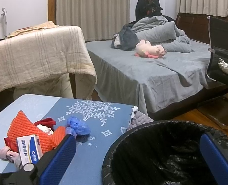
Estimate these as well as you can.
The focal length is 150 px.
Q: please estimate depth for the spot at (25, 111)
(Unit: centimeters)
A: about 58.6 cm
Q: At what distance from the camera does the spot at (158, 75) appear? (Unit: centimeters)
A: about 103.5 cm
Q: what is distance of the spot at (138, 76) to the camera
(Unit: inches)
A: about 40.1 in
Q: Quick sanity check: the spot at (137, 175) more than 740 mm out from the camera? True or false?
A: false
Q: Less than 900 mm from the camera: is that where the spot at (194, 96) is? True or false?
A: false
